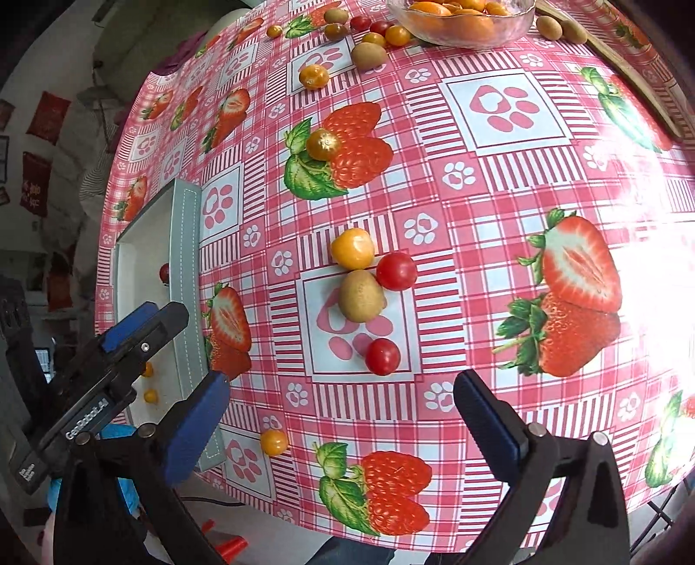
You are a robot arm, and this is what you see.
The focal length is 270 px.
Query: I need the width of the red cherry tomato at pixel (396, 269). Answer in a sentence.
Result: Measured across, the red cherry tomato at pixel (396, 269) comes to 21 millimeters.
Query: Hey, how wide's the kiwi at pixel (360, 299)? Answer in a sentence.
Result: Edge to edge, the kiwi at pixel (360, 299) spans 24 millimeters.
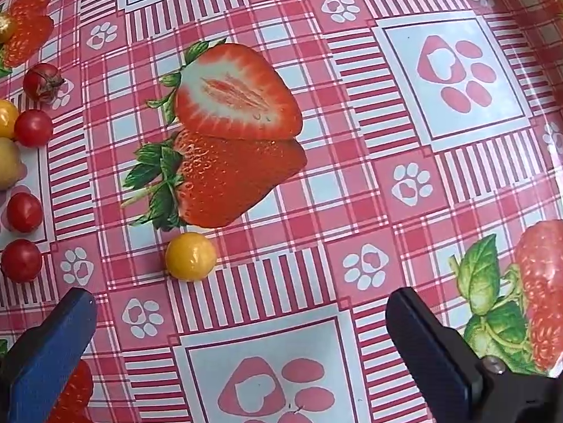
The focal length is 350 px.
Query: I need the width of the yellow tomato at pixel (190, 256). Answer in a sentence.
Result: Measured across, the yellow tomato at pixel (190, 256) comes to 19 millimeters.
